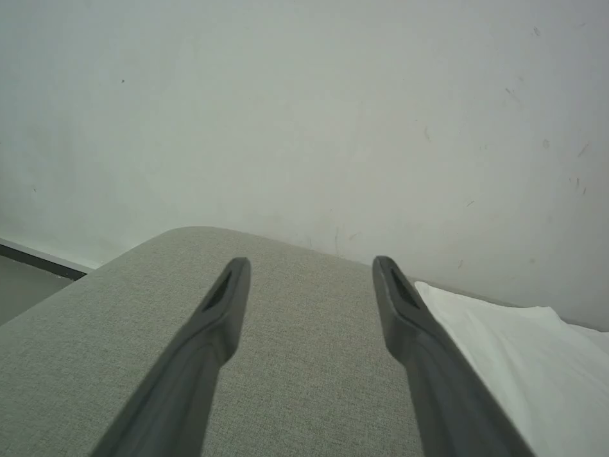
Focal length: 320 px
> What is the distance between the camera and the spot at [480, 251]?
approx. 61.3 cm
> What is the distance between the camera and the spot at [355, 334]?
approx. 35.7 cm
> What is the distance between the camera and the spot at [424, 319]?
approx. 7.7 cm
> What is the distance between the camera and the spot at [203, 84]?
approx. 63.7 cm
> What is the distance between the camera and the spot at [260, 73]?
approx. 59.9 cm
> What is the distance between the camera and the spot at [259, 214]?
approx. 71.1 cm
